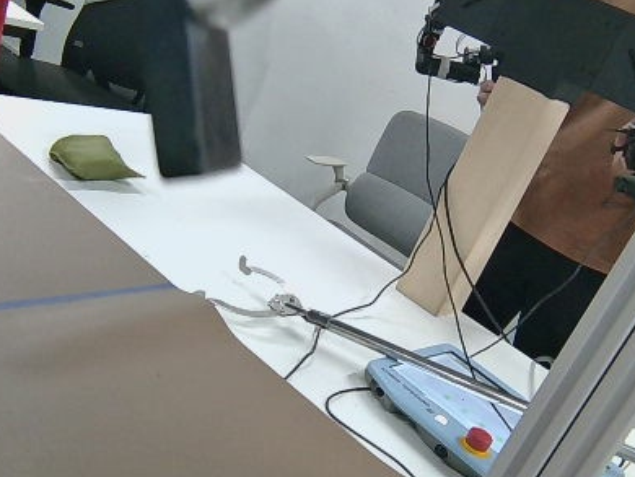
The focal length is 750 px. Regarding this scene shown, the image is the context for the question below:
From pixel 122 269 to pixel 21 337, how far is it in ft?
0.588

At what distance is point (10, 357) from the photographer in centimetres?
56.4

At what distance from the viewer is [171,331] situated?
685 millimetres

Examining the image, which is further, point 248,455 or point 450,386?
point 450,386

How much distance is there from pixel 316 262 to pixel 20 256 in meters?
0.629

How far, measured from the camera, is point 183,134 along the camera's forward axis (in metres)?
0.191

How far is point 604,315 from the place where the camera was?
0.485 meters

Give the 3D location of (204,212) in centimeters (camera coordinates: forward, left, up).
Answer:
(127.5, 19.1, 4.4)

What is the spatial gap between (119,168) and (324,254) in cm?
37.4

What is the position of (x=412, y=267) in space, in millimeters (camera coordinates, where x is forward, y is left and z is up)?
(1287, -163, -50)

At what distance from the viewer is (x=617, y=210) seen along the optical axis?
4.908 ft

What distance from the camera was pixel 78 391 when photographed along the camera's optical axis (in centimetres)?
55.7

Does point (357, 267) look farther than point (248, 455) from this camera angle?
Yes

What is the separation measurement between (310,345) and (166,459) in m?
0.477

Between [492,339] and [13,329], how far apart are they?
0.877 meters

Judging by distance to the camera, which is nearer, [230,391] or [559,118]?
[230,391]

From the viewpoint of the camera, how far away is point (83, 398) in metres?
0.553

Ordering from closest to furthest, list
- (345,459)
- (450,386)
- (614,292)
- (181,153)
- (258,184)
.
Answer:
1. (181,153)
2. (614,292)
3. (345,459)
4. (450,386)
5. (258,184)

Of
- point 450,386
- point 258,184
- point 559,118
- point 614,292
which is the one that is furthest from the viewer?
point 258,184

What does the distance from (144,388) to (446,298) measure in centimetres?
75.5

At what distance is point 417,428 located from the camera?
35.17 inches

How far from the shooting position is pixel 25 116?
134.7cm

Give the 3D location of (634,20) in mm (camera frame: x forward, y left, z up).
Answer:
(1056, -439, 302)
